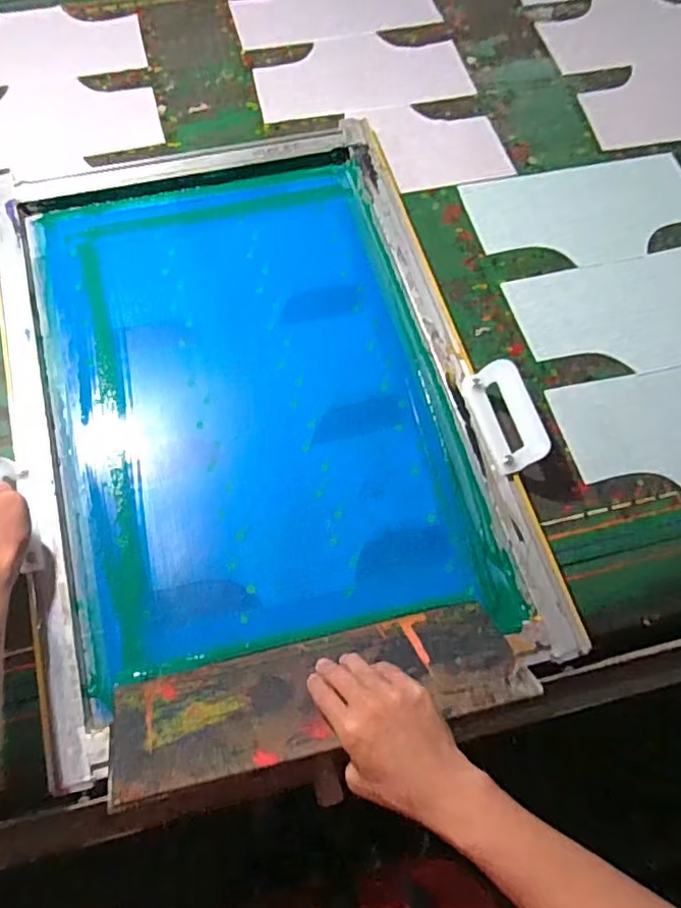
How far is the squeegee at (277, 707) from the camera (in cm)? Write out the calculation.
Edges: (110, 754), (514, 650)
Actual size ≈ 38.6 cm
Apparent size = √((514 − 110)² + (754 − 650)²) = 417 px
Focal length ≈ 580 px
Distance from the camera = focal length × actual size ÷ apparent size = 580 × 38.6 ÷ 417 = 53.7 cm
